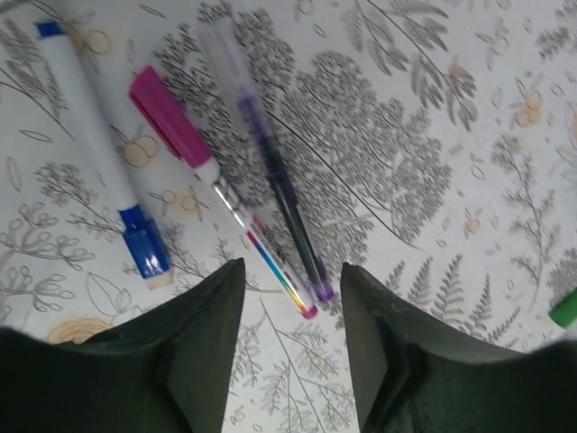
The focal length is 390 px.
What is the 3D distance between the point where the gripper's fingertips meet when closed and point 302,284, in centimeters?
5.4

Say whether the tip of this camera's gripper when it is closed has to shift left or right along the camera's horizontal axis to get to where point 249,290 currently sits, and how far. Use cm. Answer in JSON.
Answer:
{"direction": "left", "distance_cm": 2.1}

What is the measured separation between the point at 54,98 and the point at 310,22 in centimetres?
10.6

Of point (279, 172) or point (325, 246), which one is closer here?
point (279, 172)

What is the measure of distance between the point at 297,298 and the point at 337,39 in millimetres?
123

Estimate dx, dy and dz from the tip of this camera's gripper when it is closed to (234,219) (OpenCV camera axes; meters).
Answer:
(-0.025, -0.019, 0.030)

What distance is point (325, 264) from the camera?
0.206 metres

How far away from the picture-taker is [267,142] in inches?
6.51

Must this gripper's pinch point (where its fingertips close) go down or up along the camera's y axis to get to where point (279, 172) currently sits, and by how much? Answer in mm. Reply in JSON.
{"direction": "up", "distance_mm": 40}

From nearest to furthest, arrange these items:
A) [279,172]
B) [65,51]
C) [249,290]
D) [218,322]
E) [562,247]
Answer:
[218,322], [65,51], [279,172], [249,290], [562,247]

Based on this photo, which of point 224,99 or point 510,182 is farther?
point 510,182

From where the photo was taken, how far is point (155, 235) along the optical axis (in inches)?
6.71

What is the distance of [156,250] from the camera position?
171 mm

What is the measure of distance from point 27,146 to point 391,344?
15.7 cm

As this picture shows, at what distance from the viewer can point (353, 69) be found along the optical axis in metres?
0.171

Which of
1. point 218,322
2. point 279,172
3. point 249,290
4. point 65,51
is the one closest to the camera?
point 218,322

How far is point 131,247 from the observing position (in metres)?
0.167

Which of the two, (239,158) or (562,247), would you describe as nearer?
(239,158)

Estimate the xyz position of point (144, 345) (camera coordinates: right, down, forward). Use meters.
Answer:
(-0.026, 0.023, 0.069)

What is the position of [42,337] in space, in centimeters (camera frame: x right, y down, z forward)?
(-11.8, 5.8, 18.6)

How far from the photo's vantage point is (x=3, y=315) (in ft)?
0.582

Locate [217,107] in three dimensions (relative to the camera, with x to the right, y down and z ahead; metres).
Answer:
(-0.030, -0.046, 0.164)

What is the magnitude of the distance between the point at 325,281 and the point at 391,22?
12.6 cm

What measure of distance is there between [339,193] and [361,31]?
7.3 cm

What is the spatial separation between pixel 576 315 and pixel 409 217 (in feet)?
0.510

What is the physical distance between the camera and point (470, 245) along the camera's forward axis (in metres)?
0.225

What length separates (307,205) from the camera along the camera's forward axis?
191mm
